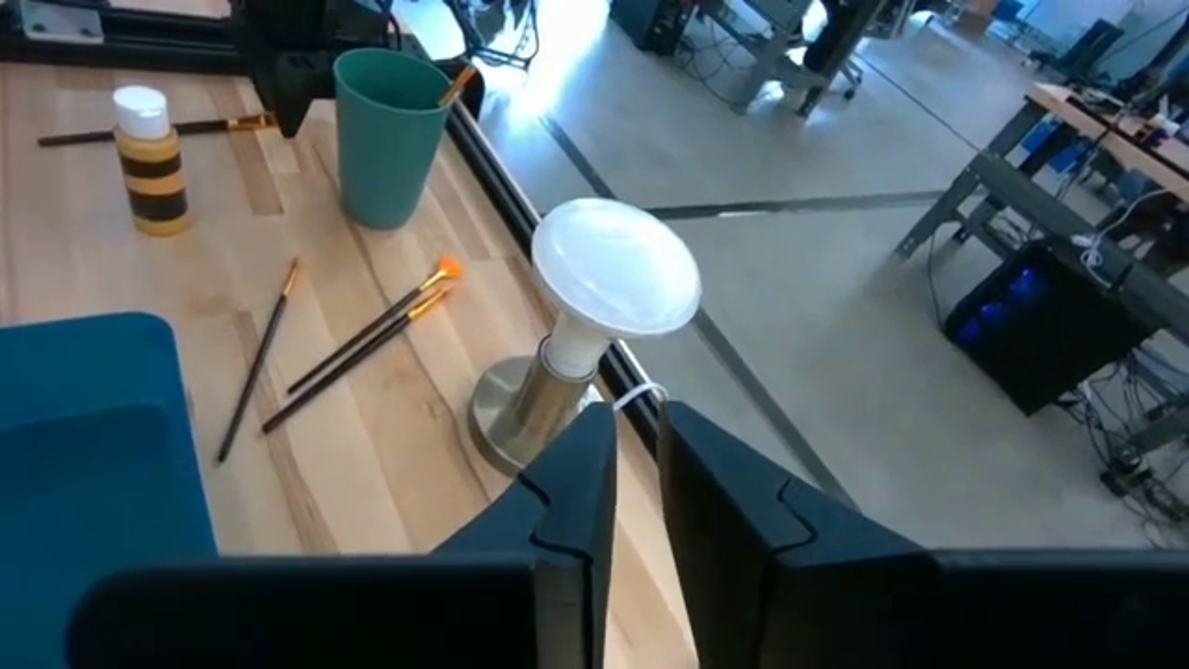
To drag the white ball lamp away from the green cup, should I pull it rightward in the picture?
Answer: yes
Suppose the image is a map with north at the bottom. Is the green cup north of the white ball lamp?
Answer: no
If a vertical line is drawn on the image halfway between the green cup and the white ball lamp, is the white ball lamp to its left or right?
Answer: right
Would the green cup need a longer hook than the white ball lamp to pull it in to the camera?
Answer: yes
